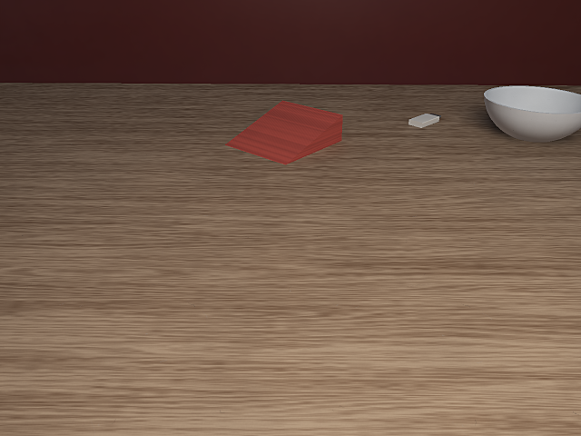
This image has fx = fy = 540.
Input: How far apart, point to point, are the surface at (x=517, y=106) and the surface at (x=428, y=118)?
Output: approx. 11.4 cm
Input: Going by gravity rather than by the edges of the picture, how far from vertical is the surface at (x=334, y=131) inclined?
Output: approx. 0 deg
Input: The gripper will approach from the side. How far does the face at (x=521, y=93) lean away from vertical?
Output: approx. 17 deg
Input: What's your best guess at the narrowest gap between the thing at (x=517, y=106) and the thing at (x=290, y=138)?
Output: approx. 17.0 cm
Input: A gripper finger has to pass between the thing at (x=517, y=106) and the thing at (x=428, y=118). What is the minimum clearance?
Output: approx. 5.8 cm
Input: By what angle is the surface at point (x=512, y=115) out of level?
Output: approx. 72 deg
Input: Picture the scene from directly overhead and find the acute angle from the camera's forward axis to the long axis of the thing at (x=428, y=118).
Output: approx. 46 deg
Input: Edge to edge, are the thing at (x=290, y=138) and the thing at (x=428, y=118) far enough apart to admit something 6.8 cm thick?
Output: yep
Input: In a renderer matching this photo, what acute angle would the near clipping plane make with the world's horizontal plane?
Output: approx. 62 deg
